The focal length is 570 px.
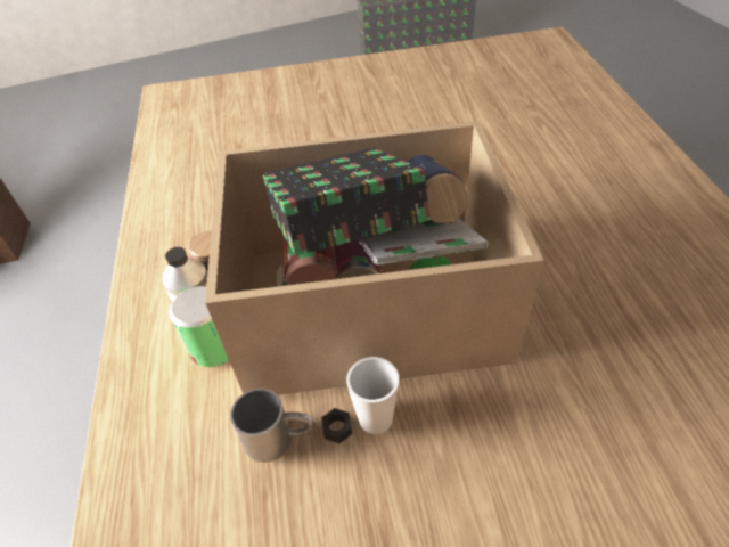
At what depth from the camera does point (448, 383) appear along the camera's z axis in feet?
2.679

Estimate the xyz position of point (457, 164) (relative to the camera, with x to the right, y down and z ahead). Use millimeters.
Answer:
(150, -176, 915)

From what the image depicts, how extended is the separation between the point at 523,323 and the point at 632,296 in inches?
10.27

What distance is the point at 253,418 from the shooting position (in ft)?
2.558

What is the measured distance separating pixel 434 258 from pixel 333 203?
26.9cm

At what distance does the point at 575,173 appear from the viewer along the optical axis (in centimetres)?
111.8

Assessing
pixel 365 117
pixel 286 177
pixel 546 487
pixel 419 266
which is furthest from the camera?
pixel 365 117

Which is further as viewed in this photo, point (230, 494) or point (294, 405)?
point (294, 405)

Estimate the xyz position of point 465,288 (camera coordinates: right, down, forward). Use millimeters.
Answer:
(123, 19, 692)

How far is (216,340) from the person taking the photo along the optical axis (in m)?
0.815

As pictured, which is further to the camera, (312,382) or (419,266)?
(419,266)

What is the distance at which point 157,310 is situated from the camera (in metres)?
0.939

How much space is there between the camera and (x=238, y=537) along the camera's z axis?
2.261 ft

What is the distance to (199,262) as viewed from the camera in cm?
85.9

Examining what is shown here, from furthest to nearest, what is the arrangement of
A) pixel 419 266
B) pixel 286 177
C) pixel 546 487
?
pixel 419 266
pixel 286 177
pixel 546 487

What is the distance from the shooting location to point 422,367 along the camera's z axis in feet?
2.658

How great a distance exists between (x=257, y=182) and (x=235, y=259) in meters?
0.146

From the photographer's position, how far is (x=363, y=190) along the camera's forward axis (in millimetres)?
671

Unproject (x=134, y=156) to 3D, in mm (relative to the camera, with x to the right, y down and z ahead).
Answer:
(-502, -255, 1238)

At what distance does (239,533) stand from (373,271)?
385 mm

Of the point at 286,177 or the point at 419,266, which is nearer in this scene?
the point at 286,177

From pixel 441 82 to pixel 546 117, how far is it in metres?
0.276

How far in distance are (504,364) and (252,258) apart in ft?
1.490
